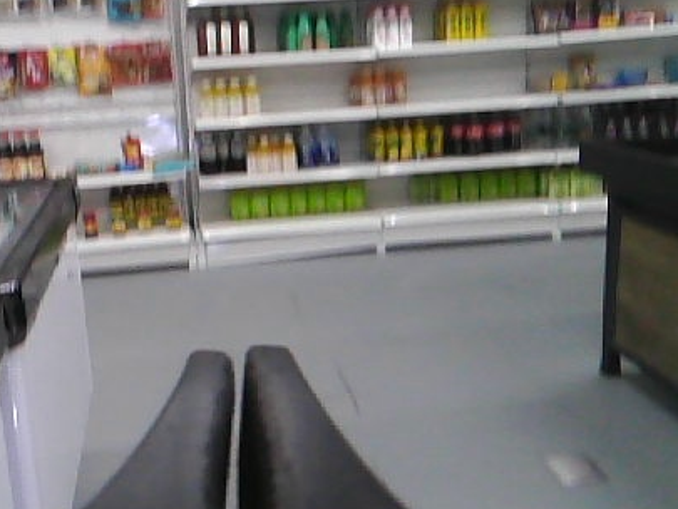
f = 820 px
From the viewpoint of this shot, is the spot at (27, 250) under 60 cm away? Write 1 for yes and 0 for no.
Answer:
0
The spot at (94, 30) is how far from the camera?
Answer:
Approx. 392 cm
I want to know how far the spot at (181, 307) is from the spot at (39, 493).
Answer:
Approx. 231 cm
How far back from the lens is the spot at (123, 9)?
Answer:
Approx. 390 cm
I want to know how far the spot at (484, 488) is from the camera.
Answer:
Approx. 208 cm
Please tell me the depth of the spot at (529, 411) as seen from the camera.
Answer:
Approx. 246 cm
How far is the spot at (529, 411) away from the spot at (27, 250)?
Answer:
Approx. 168 cm
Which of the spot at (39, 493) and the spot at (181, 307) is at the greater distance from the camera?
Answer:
The spot at (181, 307)
